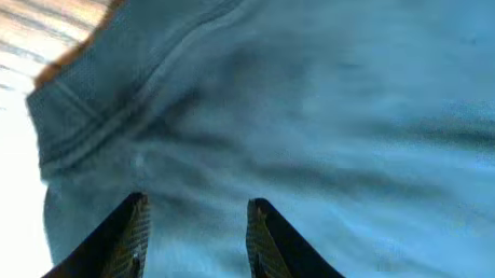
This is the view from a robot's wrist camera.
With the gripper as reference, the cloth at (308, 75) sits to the right.
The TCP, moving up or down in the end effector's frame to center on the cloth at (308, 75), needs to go 22 mm up.
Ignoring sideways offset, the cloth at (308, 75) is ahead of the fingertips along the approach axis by 42 mm.
